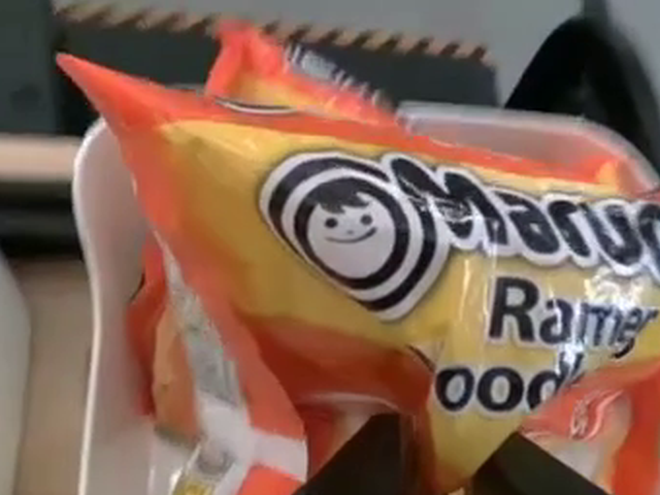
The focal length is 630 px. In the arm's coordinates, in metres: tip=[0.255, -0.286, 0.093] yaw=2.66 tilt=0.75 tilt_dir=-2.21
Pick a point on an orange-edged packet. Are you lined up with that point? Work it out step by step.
Orange-edged packet: pixel (408, 253)
Spot straight below the gripper: (436, 442)
Offset right in the picture ≈ -0.013 m
Offset up in the picture ≈ 0.014 m
Picture right, in the arm's axes = (cos(yaw), sin(yaw)) = (cos(2.66), sin(2.66)) = (-0.886, 0.463)
Picture up, in the arm's axes = (-sin(yaw), cos(yaw)) = (-0.463, -0.886)
Move = offset right × picture right + offset up × picture up = -0.013 × (-0.886, 0.463) + 0.014 × (-0.463, -0.886) = (0.005, -0.018) m
Target = tip + move = (0.255, -0.286) + (0.005, -0.018) = (0.260, -0.304) m
Length of the move = √(0.005² + (-0.018)²) = 0.019 m
Lined up (within 0.02 m)? 0.019 < 0.02, so yes
